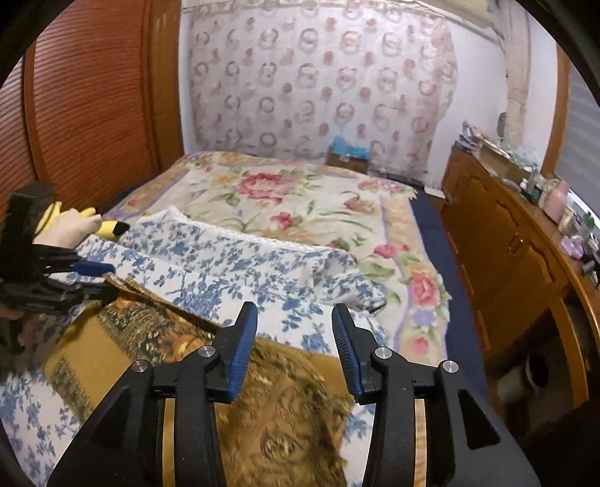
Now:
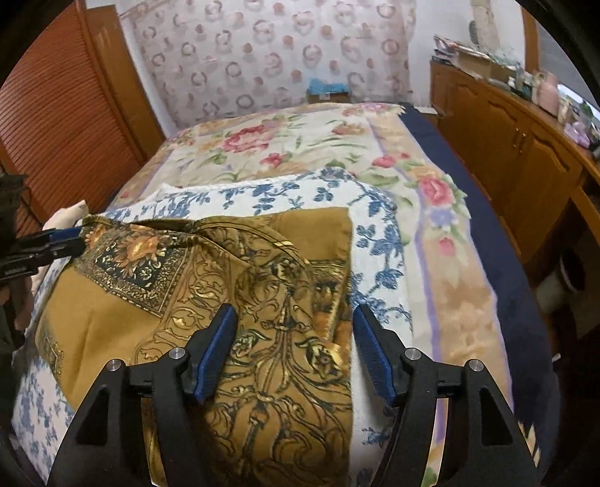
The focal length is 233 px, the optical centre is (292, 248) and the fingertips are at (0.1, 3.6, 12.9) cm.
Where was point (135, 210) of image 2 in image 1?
[161, 266]
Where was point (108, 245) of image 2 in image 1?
[149, 330]
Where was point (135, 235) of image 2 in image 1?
[178, 330]
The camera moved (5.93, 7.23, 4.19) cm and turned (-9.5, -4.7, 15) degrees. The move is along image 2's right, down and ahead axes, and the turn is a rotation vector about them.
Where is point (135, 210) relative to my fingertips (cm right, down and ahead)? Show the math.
Same point in image 1: (161, 266)
Lens distortion: too large to triangulate
Estimated depth ≈ 25.4 cm
Right of the camera ≈ -20.6 cm
Down from the camera ≈ -5.0 cm
Offset = (right, down, depth) − fingertips = (-20.6, -5.0, 25.4) − (0.1, 3.6, 12.9) = (-20.7, -8.6, 12.5) cm
Between the fingers? no
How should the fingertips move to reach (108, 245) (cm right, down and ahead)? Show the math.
Same point in image 1: (149, 330)
Lens distortion: too large to triangulate
Estimated depth ≈ 14.3 cm
Right of the camera ≈ -14.7 cm
Down from the camera ≈ -0.2 cm
Offset = (right, down, depth) − fingertips = (-14.7, -0.2, 14.3) − (0.1, 3.6, 12.9) = (-14.8, -3.8, 1.4) cm
Between the fingers? no
